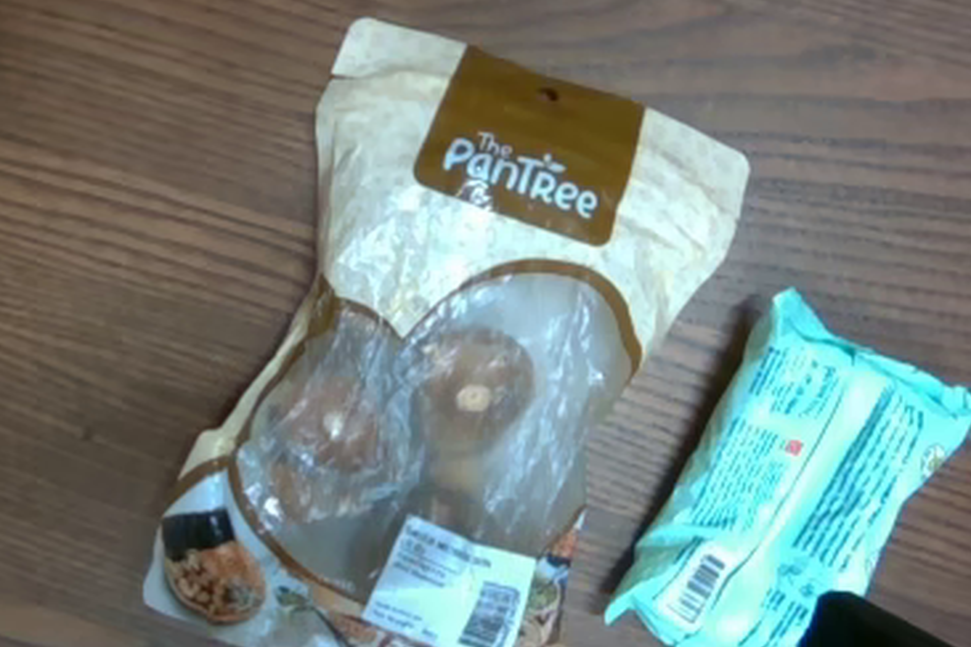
### When a scanner sweeps this picture from top to bottom, does it reach the Pantree pouch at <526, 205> earlier than the teal packet at <839, 425>?
Yes.

### Which way would a fan aimed from the teal packet at <839, 425> at the Pantree pouch push the air, left or right as seen by the camera?
Left.

### If the gripper pushed the Pantree pouch sideways away from itself, which way would the Pantree pouch slide, left or right, from the camera's view?
Right.

### Sorting the teal packet at <839, 425> and the Pantree pouch by pixel row counted from the top, smallest first, which ends up first in the list: the teal packet at <839, 425> or the Pantree pouch?
The Pantree pouch.

